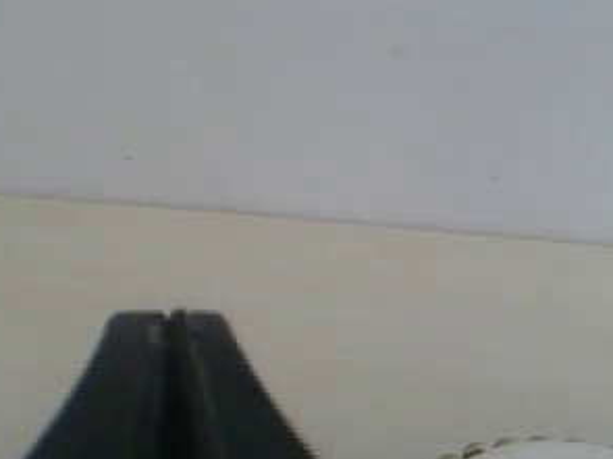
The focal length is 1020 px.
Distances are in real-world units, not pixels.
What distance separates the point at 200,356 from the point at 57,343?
18.01 inches

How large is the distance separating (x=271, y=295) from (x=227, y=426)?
0.532 metres

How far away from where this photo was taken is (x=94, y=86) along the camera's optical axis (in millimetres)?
657

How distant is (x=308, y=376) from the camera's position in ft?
1.809

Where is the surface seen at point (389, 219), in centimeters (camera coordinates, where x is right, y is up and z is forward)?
(5.7, 0.8, 72.9)

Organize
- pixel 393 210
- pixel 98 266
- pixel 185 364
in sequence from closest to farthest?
pixel 185 364 → pixel 98 266 → pixel 393 210

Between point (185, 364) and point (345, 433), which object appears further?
point (345, 433)

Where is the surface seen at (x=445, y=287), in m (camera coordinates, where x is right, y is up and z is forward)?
(0.085, -0.035, 0.665)

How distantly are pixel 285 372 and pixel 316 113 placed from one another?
0.656ft

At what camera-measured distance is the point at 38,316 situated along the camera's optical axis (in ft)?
1.852

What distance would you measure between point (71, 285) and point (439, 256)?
0.814 ft

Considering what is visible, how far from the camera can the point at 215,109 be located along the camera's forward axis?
673 mm

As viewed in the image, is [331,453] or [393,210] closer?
[331,453]

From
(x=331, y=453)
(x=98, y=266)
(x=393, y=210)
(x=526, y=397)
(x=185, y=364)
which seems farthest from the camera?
(x=393, y=210)

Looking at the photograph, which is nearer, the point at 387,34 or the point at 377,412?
the point at 377,412

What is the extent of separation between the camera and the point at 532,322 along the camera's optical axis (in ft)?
2.098

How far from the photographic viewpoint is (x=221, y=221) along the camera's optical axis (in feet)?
2.318

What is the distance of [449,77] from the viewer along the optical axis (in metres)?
0.676

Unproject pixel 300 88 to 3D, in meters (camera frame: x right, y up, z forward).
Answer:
(-0.003, 0.092, 0.671)

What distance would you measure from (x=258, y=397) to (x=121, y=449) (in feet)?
0.053

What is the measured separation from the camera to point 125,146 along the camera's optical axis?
682 millimetres

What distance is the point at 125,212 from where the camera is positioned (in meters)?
0.696

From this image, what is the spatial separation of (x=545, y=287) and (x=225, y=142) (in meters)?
0.223
